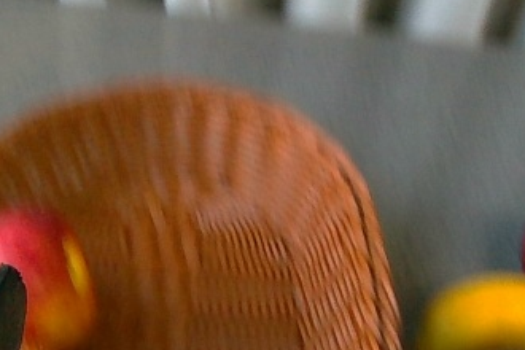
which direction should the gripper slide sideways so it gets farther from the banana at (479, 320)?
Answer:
Left.
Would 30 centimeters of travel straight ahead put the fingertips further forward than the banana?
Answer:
Yes.
